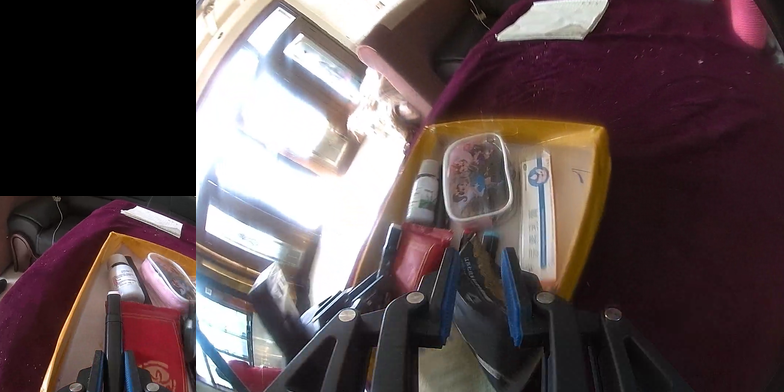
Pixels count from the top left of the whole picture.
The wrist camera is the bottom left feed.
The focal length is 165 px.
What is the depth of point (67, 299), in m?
0.178
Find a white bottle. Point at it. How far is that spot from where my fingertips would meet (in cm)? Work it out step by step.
Where the fingertips would meet: pixel (111, 357), depth ≈ 13.1 cm
White bottle: pixel (125, 277), depth ≈ 17.7 cm
Forward = object depth - fingertip depth = 17.7 - 13.1 = 4.6 cm
Right of the fingertips ≈ 1.5 cm
Down from the fingertips ≈ -7.5 cm
Distance = √(forward² + right² + down²) = √(4.6² + 1.5² + (-7.5)²) = 8.9 cm
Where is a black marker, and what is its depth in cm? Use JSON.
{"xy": [113, 337], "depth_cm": 12.1}
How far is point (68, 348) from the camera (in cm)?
13.8
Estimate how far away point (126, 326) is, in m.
0.139
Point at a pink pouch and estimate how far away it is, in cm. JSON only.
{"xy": [168, 280], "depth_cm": 19.1}
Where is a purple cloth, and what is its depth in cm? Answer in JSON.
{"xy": [4, 347], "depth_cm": 12.2}
